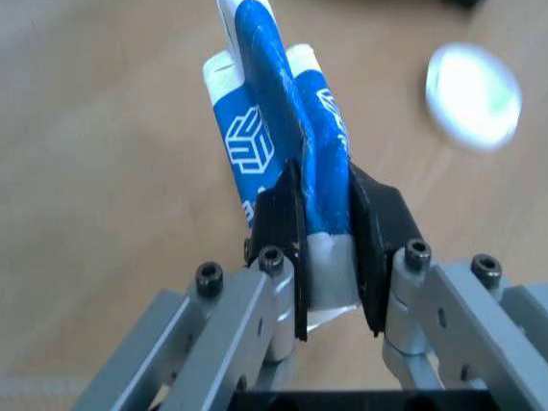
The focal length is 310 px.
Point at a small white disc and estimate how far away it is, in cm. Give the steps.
Location: (472, 93)
Edges: (424, 88), (521, 105)
Size in the image = √((521 − 424)² + (105 − 88)²) = 98 px
Actual size ≈ 11.7 cm
Distance from the camera = focal length × actual size ÷ size in the image = 310 × 11.7 ÷ 98 = 37.0 cm
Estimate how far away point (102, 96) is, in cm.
34.8
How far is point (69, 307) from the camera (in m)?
0.251
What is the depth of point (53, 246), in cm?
27.3
